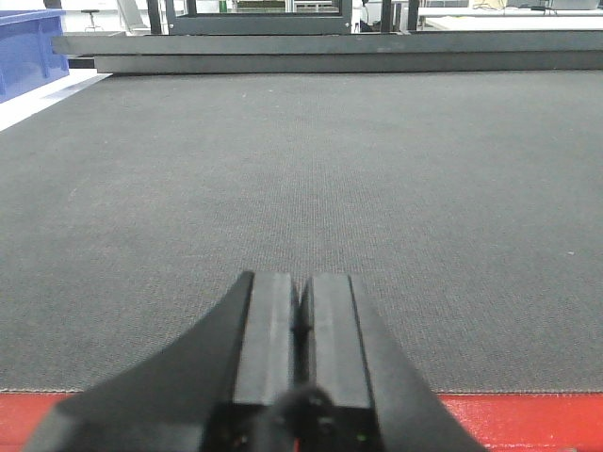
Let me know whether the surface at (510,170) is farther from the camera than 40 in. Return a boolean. false
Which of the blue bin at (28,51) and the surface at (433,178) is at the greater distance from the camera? I'd go with the blue bin at (28,51).
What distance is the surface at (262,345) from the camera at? Somewhere near 8.5 cm.
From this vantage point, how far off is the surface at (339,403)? 7.2 cm.
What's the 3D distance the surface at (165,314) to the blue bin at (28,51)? roughly 93.2 cm
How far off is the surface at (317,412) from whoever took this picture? That's 7.1 cm.
